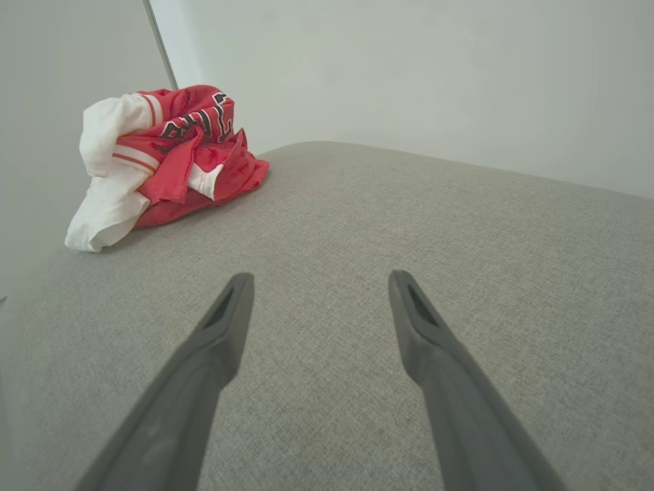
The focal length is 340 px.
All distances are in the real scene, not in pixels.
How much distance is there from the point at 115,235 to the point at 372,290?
10.60 inches

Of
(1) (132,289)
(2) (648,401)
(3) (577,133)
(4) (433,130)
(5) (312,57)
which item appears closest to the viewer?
(2) (648,401)

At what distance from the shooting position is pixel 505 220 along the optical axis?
0.251 metres

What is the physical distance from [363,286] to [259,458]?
0.113 meters

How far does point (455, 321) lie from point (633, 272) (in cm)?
11.0

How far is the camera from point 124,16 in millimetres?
854

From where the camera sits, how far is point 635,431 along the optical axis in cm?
11.6

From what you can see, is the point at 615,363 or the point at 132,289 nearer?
the point at 615,363

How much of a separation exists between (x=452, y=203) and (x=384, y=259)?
0.096 meters

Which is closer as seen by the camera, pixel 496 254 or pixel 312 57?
pixel 496 254

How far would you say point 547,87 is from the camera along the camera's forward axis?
1.439 ft

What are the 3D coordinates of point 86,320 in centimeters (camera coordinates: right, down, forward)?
(-19.2, 6.0, 26.6)

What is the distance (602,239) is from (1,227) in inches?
42.40

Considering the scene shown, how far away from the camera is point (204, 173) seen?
1.099 feet

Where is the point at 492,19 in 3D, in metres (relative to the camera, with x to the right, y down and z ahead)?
(0.219, -0.298, 0.454)

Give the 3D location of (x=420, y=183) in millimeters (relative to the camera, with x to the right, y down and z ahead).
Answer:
(94, -61, 338)

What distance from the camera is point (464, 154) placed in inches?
21.98

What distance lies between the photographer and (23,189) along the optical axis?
0.782 metres

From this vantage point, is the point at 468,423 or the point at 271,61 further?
the point at 271,61

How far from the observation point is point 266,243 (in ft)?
0.941

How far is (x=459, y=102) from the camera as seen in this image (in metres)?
0.532

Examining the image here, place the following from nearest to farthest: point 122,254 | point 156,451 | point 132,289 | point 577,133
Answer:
point 156,451 → point 132,289 → point 122,254 → point 577,133

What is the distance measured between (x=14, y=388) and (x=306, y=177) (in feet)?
1.051
